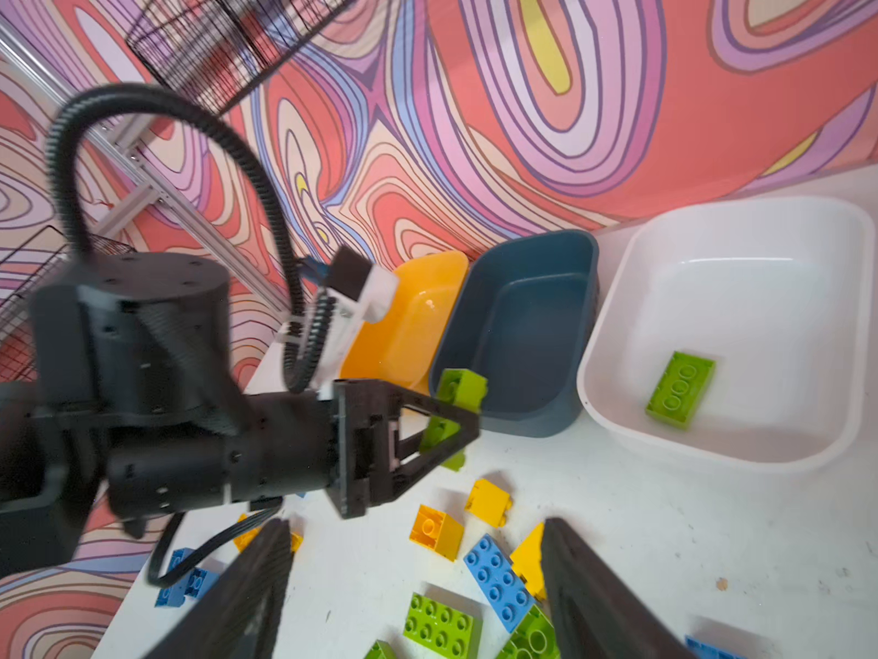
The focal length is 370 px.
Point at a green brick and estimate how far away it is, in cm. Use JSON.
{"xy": [689, 372], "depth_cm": 32.9}
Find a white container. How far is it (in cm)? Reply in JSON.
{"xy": [740, 284], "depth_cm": 36.1}
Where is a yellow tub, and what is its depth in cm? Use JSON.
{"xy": [396, 344], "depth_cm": 60.8}
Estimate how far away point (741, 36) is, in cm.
36.0
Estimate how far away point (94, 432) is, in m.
0.162
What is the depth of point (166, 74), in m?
0.565
